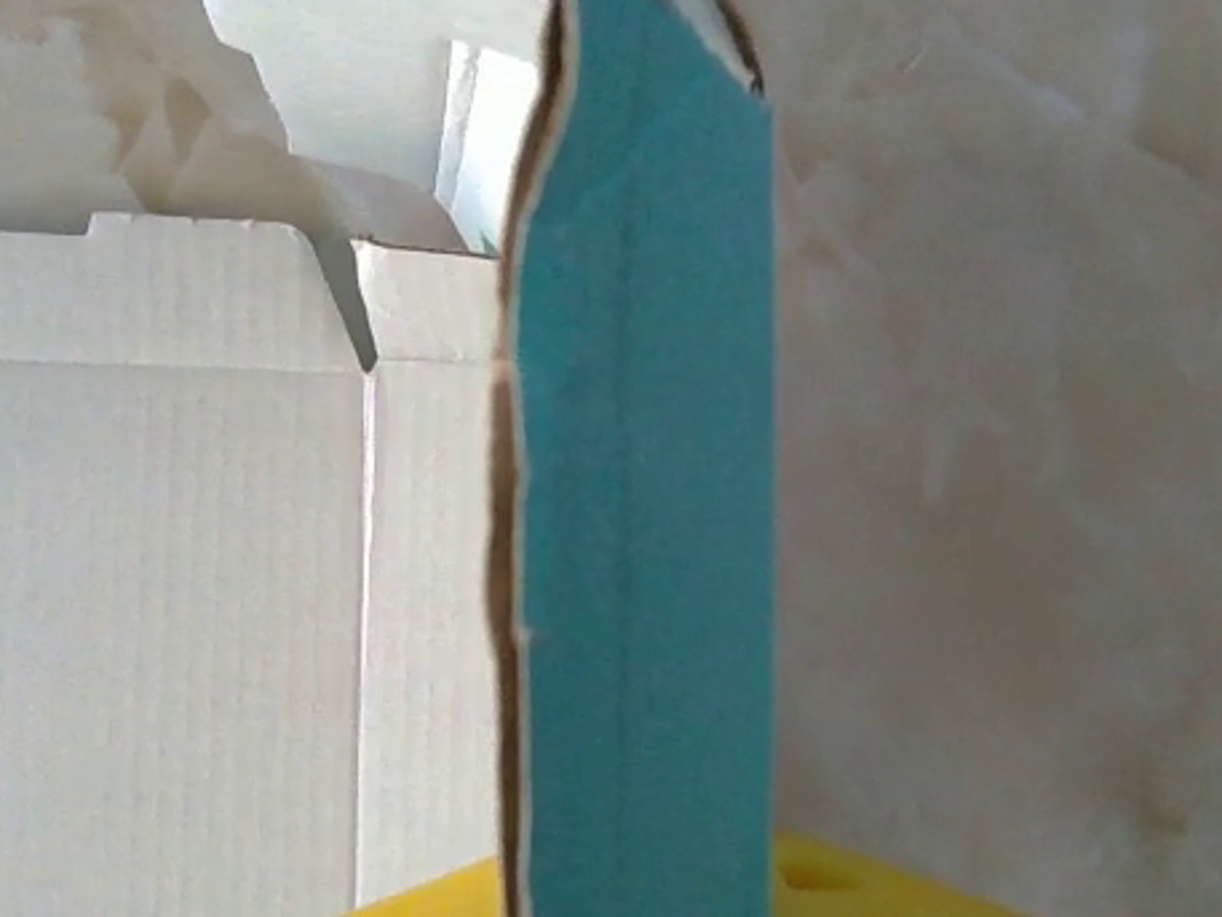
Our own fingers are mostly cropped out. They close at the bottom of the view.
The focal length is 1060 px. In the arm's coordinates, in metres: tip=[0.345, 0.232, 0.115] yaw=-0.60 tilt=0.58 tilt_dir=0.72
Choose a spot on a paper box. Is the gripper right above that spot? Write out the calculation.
Paper box: at (172, 455)
Spot straight below the gripper: (580, 730)
Error right in the picture ≈ -0.073 m
Error up in the picture ≈ 0.050 m
Picture right, in the arm's axes = (cos(yaw), sin(yaw)) = (cos(-0.60), sin(-0.60)) = (0.825, -0.565)
Picture up, in the arm's axes = (-sin(yaw), cos(yaw)) = (0.565, 0.825)
Move = error right * picture right + error up * picture up = -0.073 * (0.825, -0.565) + 0.050 * (0.565, 0.825) = (-0.032, 0.082) m
New position = tip + move = (0.345, 0.232) + (-0.032, 0.082) = (0.313, 0.314) m
Length of the move = sqrt((-0.032)^2 + 0.082^2) = 0.088 m
Lined up (within 0.02 m)? 0.088 >= 0.02, so no
